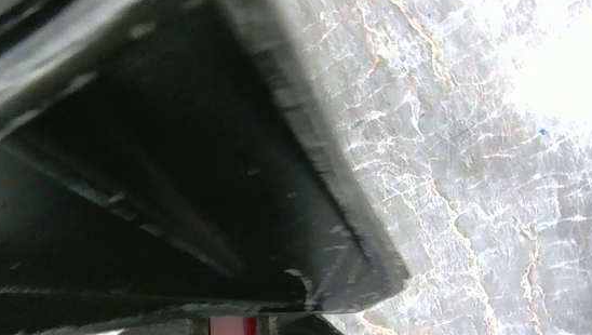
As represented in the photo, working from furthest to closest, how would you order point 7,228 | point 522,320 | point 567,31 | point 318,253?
point 522,320
point 567,31
point 318,253
point 7,228

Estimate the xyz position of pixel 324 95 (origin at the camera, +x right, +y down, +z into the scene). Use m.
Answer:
(0.016, -0.042, 0.285)

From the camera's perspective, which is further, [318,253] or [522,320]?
[522,320]

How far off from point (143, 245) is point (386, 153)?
0.769ft

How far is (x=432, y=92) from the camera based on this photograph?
0.269 metres

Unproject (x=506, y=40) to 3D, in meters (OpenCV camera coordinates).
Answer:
(0.104, -0.063, 0.252)

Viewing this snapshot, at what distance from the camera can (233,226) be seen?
67mm

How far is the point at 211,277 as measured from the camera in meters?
0.075

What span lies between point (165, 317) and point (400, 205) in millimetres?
236

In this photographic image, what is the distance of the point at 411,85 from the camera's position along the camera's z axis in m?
0.271

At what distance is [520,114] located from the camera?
0.261 m

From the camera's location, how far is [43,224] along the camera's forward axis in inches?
2.26

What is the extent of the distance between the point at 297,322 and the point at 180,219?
0.035 metres

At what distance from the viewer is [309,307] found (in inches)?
3.46

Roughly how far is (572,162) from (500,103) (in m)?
0.048

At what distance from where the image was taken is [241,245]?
0.071 metres

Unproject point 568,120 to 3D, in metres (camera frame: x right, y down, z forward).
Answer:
(0.138, -0.023, 0.256)

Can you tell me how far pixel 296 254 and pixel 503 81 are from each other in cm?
21.9

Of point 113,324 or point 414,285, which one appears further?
point 414,285

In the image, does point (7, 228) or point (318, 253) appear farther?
point (318, 253)

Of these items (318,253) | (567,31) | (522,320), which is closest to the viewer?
(318,253)

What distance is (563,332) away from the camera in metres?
0.294
